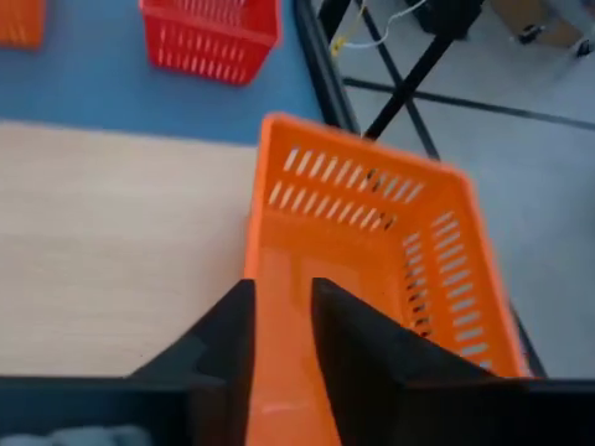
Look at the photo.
Aligning the TCP with the orange basket seen at 3,22 requires a shift to the left.
In the gripper's frame, the orange basket seen at 3,22 sits relative to its pointing line, up or down, at 9.3 cm up.
In camera coordinates, the orange basket seen at 3,22 has a depth of 29.2 cm.
